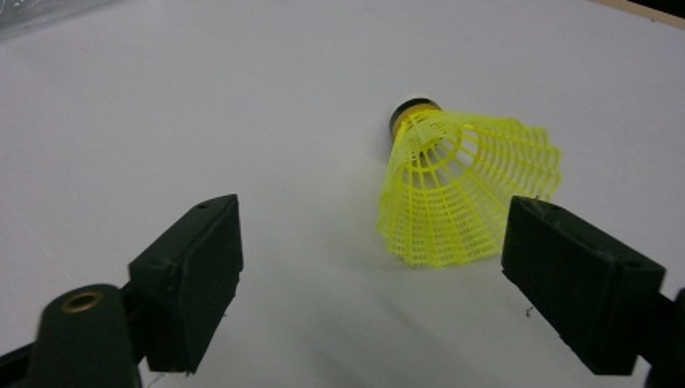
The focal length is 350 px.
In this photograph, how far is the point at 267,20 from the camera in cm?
24.5

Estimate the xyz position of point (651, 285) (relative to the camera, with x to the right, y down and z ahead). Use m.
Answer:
(0.056, 0.017, 0.063)

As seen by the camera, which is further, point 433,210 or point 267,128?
point 267,128

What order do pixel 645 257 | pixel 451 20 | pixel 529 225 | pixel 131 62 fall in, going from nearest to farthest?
pixel 645 257 < pixel 529 225 < pixel 131 62 < pixel 451 20

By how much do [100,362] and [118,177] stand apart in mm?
138

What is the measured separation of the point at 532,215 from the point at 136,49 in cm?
23.9

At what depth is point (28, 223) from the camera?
143 millimetres

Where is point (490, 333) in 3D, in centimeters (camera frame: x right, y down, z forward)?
(5.4, 5.1, 12.7)

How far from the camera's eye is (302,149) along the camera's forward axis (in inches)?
6.89

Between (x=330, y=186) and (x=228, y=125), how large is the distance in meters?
0.07

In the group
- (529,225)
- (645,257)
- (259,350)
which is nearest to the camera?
(645,257)

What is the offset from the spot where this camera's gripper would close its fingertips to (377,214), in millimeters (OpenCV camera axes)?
(7, 3, 42)

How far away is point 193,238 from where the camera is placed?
71mm

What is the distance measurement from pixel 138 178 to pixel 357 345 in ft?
0.40

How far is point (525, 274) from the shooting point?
0.287 feet

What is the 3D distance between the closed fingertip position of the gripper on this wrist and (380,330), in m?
0.04

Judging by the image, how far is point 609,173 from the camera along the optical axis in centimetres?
17.6

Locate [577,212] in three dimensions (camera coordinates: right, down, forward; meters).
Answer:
(0.109, 0.009, 0.161)

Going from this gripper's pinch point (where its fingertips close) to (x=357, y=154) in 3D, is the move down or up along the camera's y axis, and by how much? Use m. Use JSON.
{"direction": "up", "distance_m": 0.026}

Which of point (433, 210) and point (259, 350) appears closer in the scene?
point (259, 350)

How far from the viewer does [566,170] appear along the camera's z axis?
176 millimetres

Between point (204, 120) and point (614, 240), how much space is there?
0.581 feet

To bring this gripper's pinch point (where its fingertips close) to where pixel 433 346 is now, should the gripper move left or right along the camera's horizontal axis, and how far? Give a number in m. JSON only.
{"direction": "right", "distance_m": 0.024}

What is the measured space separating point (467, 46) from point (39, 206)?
25.5 centimetres

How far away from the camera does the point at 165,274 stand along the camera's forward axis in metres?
0.06

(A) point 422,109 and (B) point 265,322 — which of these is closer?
(B) point 265,322

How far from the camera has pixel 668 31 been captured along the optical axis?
0.26 meters
